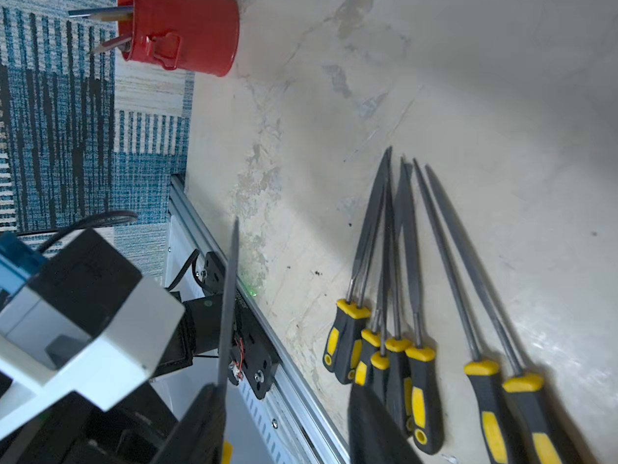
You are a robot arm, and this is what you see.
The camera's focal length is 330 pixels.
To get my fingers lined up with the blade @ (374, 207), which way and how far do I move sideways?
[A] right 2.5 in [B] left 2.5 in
[A]

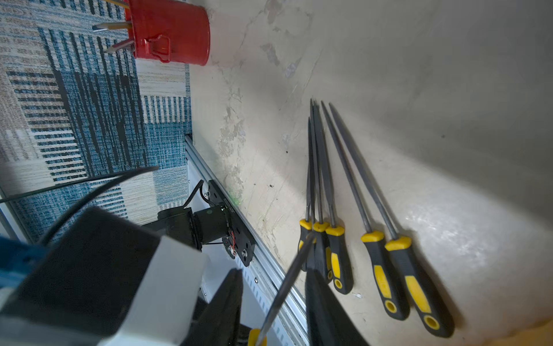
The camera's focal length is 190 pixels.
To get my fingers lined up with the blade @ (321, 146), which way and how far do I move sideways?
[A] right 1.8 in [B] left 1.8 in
[A]

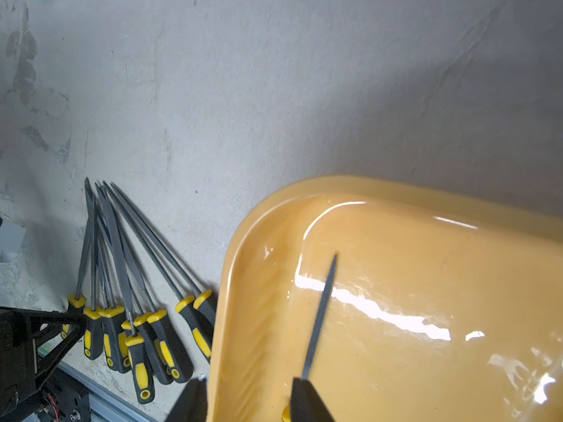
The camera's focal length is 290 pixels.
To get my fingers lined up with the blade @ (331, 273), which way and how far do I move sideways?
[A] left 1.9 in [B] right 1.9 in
[B]

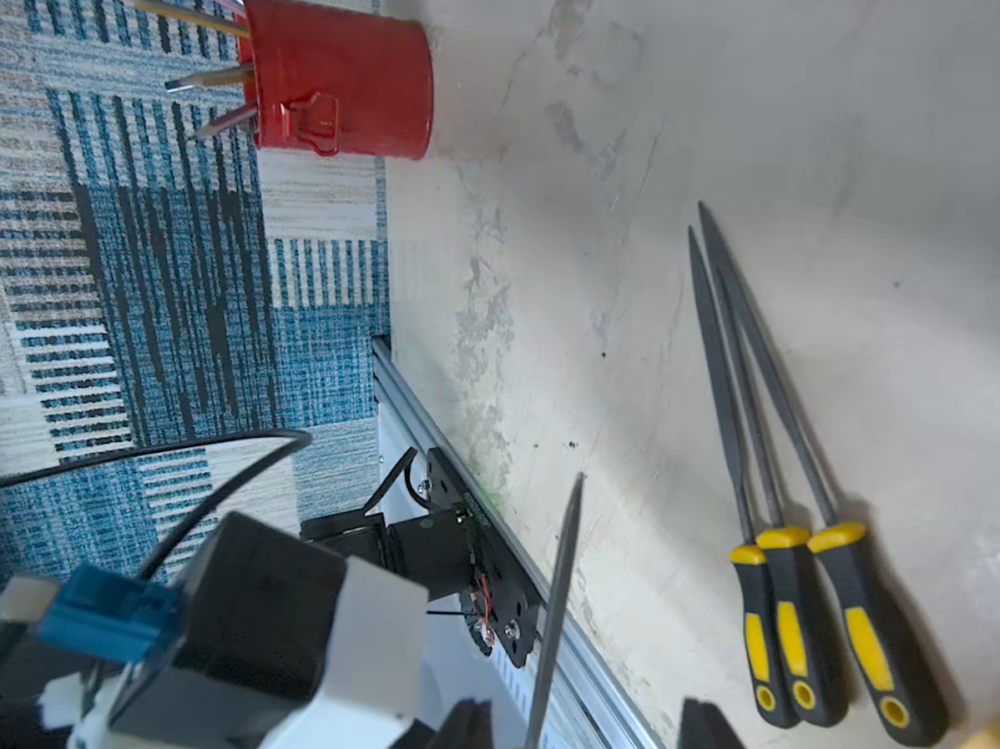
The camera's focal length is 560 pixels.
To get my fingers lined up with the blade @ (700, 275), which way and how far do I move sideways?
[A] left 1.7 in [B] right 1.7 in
[B]

